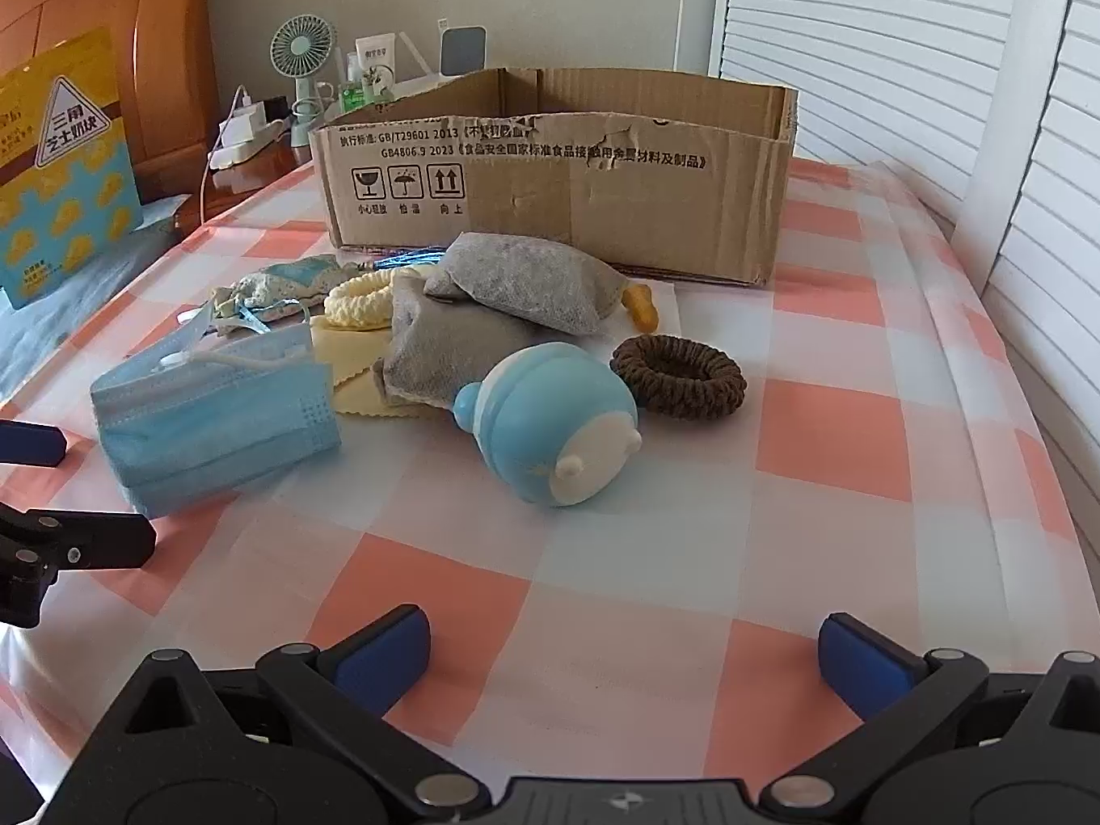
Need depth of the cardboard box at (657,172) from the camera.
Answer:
I'd say 9.6 inches.
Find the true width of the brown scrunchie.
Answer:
It's about 1.9 inches across.
